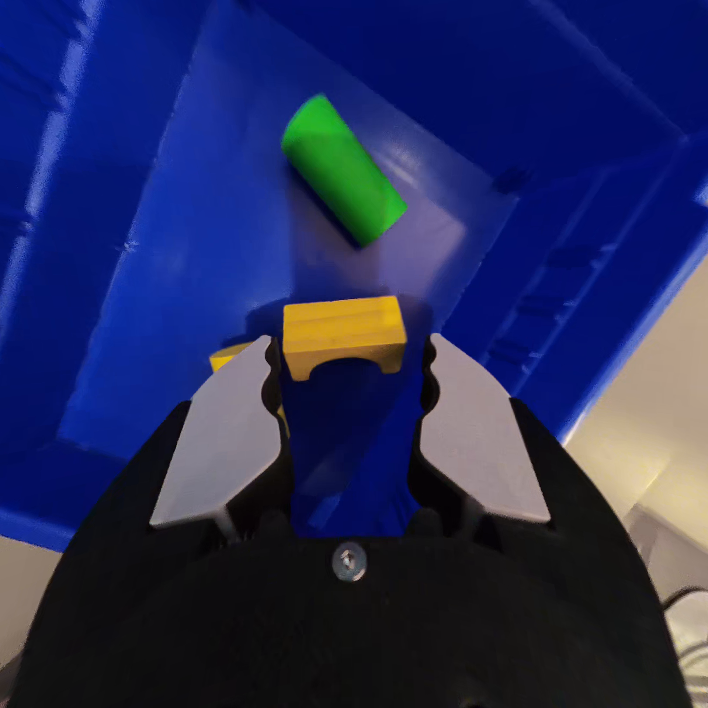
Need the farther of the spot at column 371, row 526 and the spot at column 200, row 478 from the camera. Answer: the spot at column 371, row 526
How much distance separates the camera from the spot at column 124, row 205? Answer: 14.7 centimeters
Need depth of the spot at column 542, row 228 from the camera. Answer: 14.8 centimeters
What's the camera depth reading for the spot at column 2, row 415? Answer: 14.1 centimeters
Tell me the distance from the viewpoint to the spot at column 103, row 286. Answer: 16.0 centimeters
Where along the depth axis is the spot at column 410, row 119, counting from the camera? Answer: 15.8 centimeters
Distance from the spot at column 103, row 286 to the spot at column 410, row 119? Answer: 18.7 centimeters
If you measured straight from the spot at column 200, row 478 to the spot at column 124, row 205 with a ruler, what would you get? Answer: 15.1 centimeters
